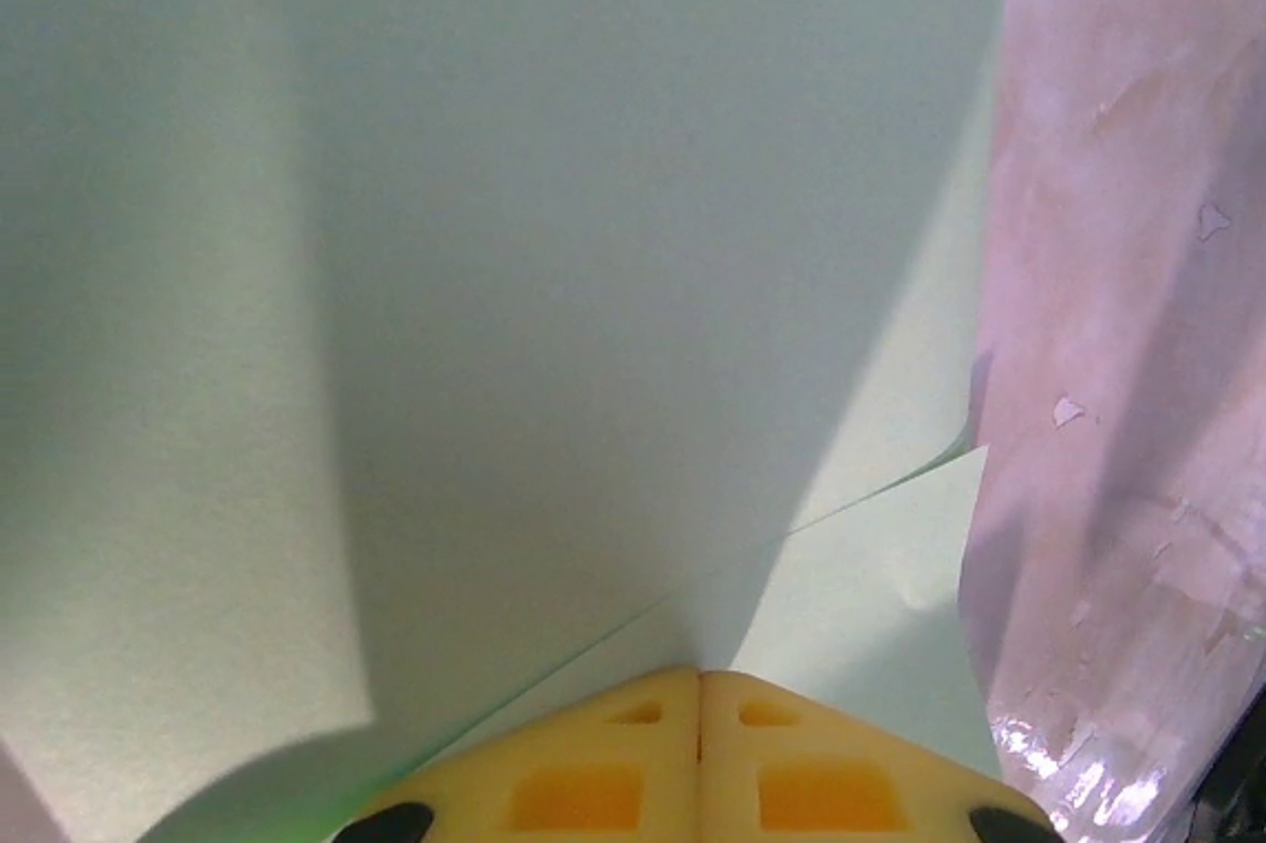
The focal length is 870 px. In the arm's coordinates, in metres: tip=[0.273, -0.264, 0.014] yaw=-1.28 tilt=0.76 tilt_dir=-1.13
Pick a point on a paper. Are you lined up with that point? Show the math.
Paper: at (492, 230)
Spot straight below the gripper: (690, 708)
Error right in the image ≈ -0.020 m
Error up in the image ≈ 0.054 m
Image right, in the arm's axes = (cos(yaw), sin(yaw)) = (cos(-1.28), sin(-1.28)) = (0.287, -0.958)
Image up, in the arm's axes = (-sin(yaw), cos(yaw)) = (0.958, 0.287)
Move = error right × image right + error up × image up = -0.020 × (0.287, -0.958) + 0.054 × (0.958, 0.287) = (0.046, 0.035) m
Goal = tip + move = (0.273, -0.264) + (0.046, 0.035) = (0.319, -0.229) m
Distance to move = √(0.046² + 0.035²) = 0.058 m
Lined up (within 0.02 m)? 0.058 ≥ 0.02, so no
